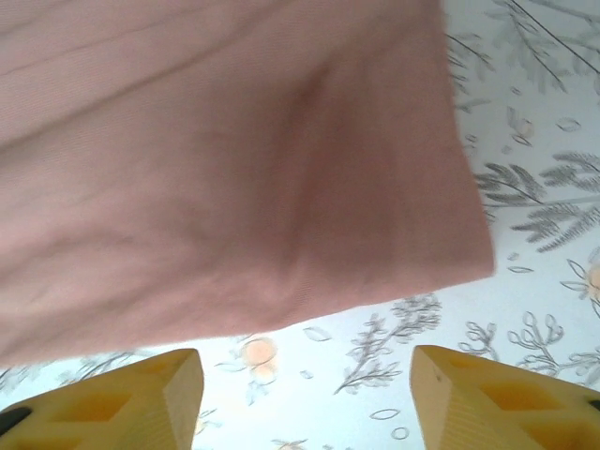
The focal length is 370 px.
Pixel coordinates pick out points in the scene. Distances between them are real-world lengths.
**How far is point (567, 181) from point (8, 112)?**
approximately 20.7 centimeters

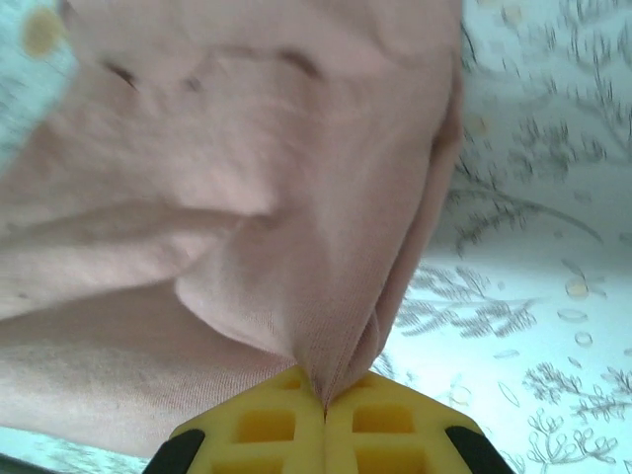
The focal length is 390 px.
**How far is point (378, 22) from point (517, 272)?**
approximately 14.3 centimeters

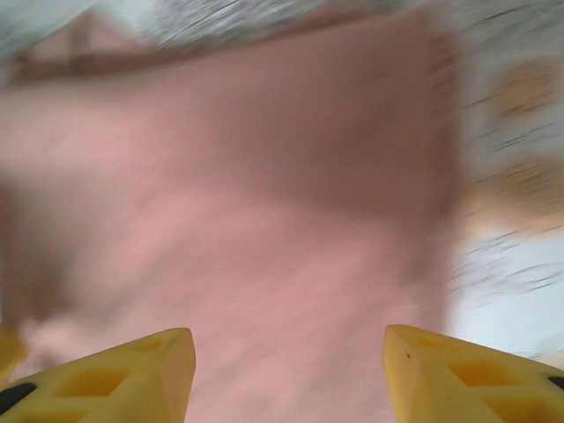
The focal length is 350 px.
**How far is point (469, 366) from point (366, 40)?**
approximately 12.4 centimeters

